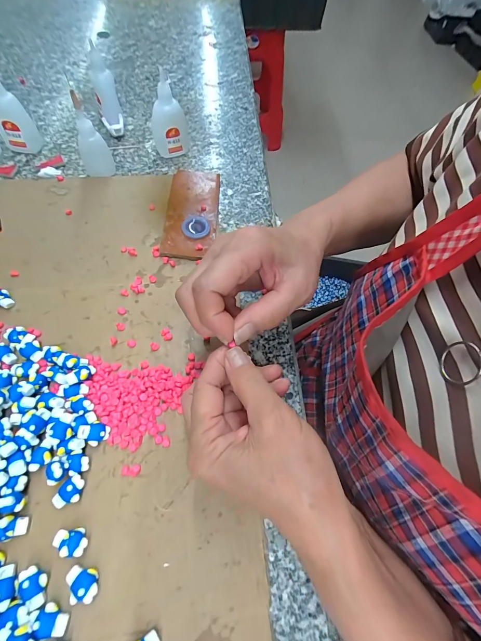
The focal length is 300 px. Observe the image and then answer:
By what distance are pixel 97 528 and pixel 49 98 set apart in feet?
1.903

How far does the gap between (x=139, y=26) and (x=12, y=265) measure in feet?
2.021

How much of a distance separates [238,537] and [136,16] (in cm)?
91.1

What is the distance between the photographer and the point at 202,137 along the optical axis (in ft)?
1.403

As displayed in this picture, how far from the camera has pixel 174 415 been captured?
24.3 centimetres

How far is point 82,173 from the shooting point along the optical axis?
0.375 metres

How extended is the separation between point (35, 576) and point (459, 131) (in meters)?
0.452

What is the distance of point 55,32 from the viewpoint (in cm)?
54.2

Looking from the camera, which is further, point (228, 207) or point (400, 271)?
point (228, 207)

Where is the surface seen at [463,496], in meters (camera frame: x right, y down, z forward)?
(0.091, 0.072, 0.121)

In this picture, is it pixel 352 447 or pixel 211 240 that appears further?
pixel 211 240

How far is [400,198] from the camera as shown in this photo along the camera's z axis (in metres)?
0.301

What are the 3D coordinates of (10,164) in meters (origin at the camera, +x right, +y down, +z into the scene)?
(-0.293, -0.199, 0.376)

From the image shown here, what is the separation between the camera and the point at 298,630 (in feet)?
0.620

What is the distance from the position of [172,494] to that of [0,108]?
466mm

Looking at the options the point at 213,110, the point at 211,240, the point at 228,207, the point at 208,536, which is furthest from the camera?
the point at 213,110

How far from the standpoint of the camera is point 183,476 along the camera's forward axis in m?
0.223

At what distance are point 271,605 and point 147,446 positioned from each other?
5.26 inches

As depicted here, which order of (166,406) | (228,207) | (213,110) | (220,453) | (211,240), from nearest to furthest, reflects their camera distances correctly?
1. (220,453)
2. (166,406)
3. (211,240)
4. (228,207)
5. (213,110)

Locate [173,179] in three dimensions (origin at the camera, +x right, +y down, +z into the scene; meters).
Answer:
(-0.083, -0.176, 0.370)

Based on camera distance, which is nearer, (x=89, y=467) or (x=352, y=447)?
(x=352, y=447)

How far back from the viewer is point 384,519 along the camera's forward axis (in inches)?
6.95

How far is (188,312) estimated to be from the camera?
0.202 meters
